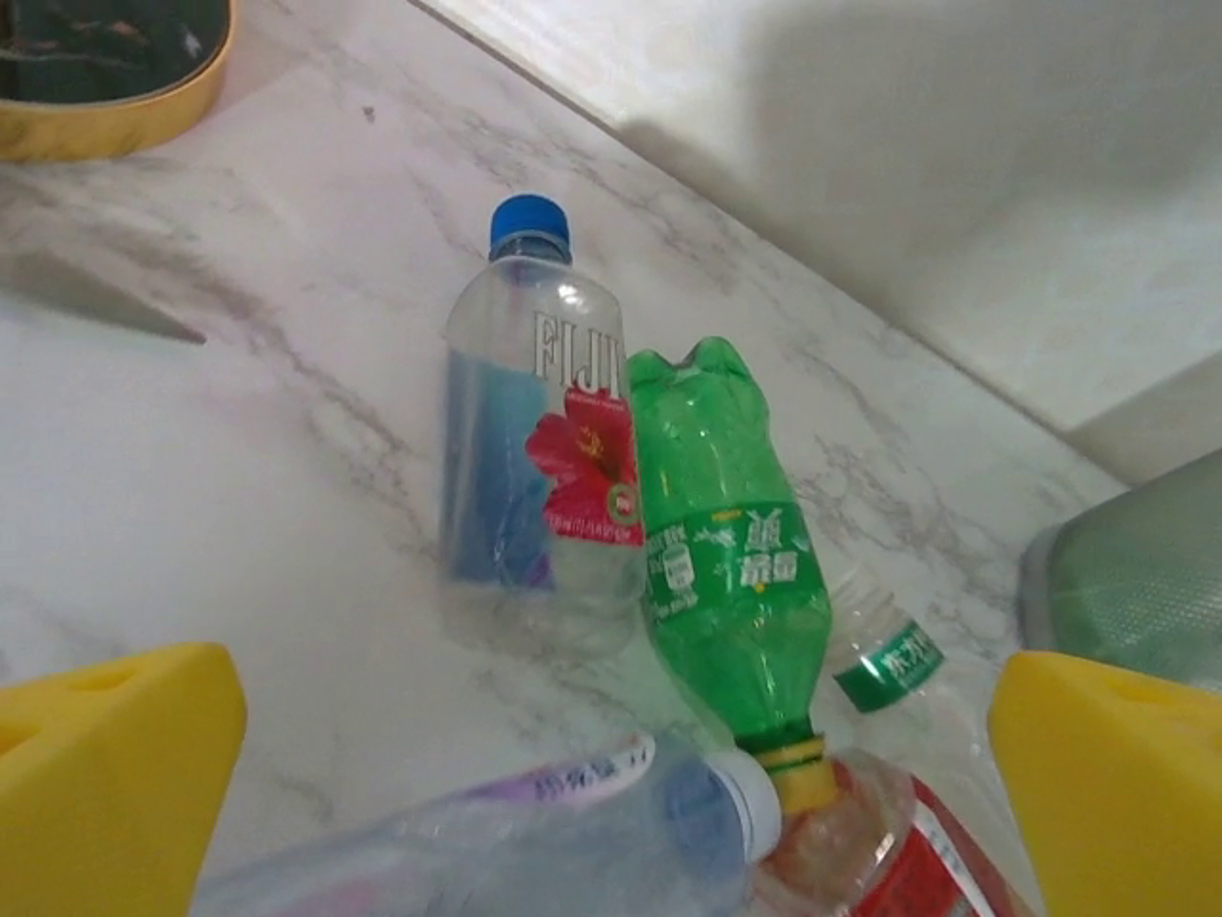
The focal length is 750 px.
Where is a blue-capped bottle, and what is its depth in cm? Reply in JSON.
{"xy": [541, 501], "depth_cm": 21.1}
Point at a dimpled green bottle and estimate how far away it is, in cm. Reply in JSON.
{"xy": [736, 600], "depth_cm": 23.5}
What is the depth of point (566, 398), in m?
0.231
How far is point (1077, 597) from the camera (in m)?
0.389
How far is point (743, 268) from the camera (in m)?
0.418
